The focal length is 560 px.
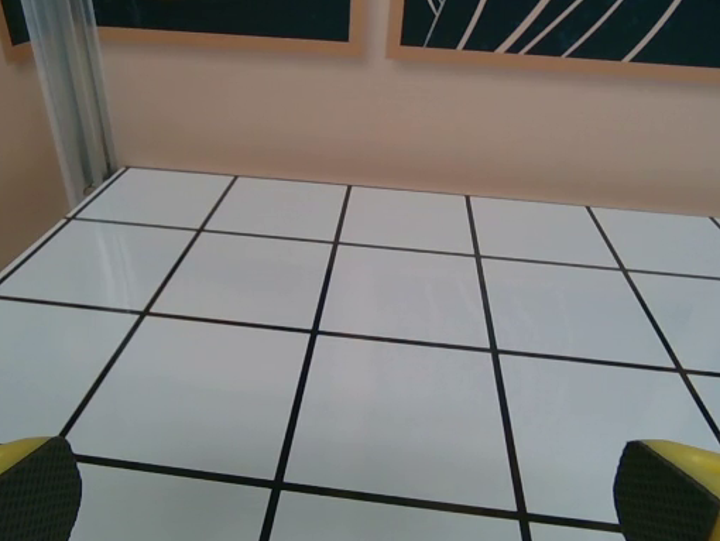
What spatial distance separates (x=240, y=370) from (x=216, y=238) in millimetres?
139

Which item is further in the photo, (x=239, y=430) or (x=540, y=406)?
(x=540, y=406)

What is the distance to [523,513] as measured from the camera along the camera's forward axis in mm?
227

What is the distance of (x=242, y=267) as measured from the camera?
1.197ft

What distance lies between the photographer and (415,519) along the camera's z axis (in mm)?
222

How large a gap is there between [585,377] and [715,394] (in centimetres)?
6.5

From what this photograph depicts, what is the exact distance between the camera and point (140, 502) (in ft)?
0.72

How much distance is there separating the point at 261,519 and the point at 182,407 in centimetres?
7.2

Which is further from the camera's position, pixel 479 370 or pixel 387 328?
pixel 387 328

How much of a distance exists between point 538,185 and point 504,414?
10.85 inches

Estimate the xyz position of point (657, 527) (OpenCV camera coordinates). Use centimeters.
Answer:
(4.5, 3.9, 8.5)

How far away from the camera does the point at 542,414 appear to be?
272 mm

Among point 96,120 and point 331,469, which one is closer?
point 331,469

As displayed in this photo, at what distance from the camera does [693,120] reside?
45.2cm

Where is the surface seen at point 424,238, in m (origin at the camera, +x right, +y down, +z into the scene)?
(0.047, -0.024, 0.410)

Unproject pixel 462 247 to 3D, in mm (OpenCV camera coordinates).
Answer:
(73, -16, 401)

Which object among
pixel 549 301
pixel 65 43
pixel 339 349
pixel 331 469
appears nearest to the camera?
pixel 331 469

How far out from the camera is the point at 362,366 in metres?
0.29

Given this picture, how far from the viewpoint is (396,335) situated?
31.6cm

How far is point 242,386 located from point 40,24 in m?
0.34

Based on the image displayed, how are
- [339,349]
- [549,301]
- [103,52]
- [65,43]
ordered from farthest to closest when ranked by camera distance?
[103,52]
[65,43]
[549,301]
[339,349]

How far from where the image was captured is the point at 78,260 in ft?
1.19

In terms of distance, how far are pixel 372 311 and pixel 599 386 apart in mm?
128
